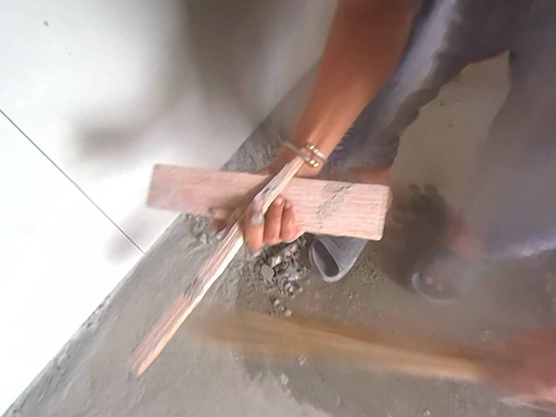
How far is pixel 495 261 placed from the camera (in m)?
0.701

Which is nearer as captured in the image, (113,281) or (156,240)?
(113,281)

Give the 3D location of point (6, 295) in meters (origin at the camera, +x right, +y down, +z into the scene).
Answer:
(-0.427, 0.136, 0.465)

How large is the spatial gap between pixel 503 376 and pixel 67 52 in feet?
1.993

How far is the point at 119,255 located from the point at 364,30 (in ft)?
1.977

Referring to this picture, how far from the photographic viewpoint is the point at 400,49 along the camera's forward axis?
328 mm

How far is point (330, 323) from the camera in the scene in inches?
25.88

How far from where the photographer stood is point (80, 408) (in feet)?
1.923

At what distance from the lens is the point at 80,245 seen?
1.750ft

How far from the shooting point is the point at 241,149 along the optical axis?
2.905 feet

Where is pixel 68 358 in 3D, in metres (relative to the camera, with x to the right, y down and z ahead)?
(-0.439, 0.313, 0.625)

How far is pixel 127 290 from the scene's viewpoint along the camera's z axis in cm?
68.8

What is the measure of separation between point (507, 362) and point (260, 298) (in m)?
0.450

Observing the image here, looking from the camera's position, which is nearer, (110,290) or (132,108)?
(132,108)

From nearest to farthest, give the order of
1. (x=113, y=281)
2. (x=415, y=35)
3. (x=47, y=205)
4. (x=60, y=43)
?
1. (x=60, y=43)
2. (x=415, y=35)
3. (x=47, y=205)
4. (x=113, y=281)

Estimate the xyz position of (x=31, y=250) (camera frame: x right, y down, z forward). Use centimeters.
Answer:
(-38.5, 6.4, 46.0)

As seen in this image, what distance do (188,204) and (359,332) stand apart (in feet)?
1.619

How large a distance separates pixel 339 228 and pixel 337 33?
0.215m

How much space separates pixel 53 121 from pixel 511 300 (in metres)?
0.913

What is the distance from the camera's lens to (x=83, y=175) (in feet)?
1.550

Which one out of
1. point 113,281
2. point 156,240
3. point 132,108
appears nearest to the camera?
point 132,108

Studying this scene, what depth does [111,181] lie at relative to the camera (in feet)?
1.756

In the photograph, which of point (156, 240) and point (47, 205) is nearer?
point (47, 205)
